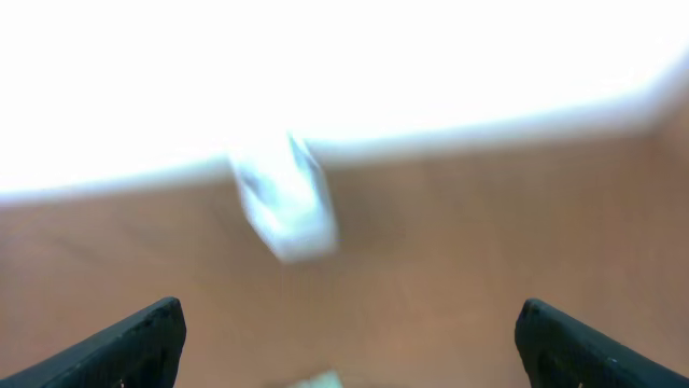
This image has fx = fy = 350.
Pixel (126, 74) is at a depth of 399 mm.
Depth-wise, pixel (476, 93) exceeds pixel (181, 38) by 204 mm.
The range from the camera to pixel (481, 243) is 527 mm.
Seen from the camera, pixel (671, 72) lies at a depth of 682 mm.
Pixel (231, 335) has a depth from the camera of 419 mm.
